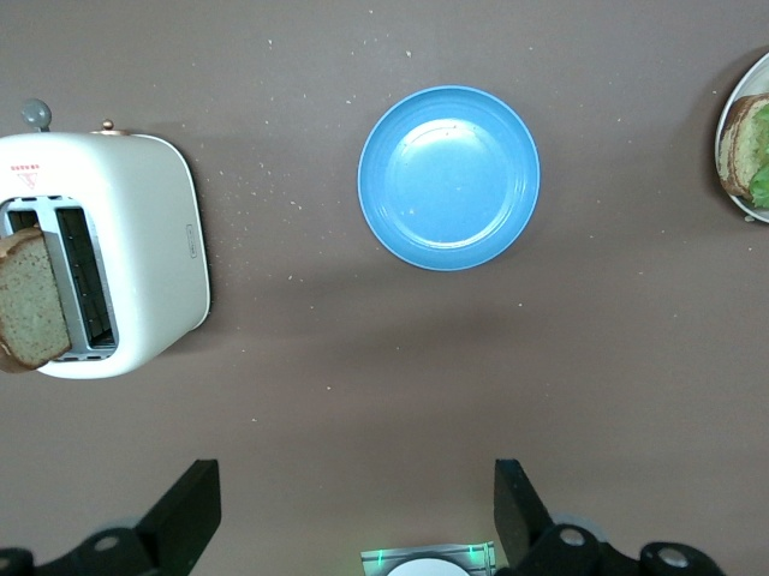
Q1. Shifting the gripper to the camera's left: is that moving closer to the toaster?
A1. yes

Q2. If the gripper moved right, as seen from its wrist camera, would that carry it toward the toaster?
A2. no

